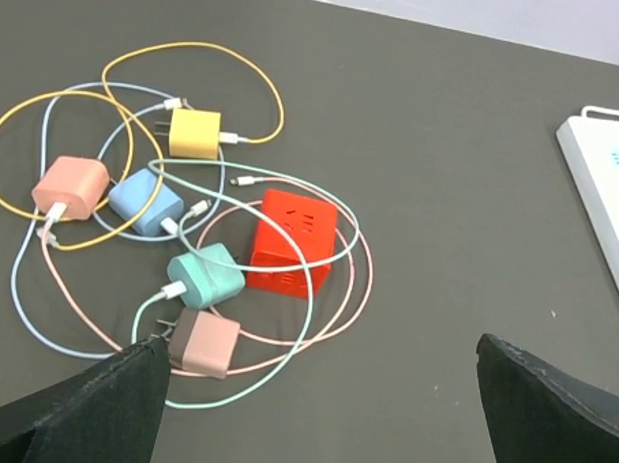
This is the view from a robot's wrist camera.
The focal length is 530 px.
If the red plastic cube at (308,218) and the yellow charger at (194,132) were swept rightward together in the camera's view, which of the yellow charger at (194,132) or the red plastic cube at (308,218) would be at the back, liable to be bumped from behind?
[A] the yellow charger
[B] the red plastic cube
[A] the yellow charger
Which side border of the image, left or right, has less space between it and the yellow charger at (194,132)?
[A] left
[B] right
[A] left
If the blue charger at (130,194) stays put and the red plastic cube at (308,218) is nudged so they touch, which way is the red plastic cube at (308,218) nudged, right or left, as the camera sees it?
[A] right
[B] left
[B] left
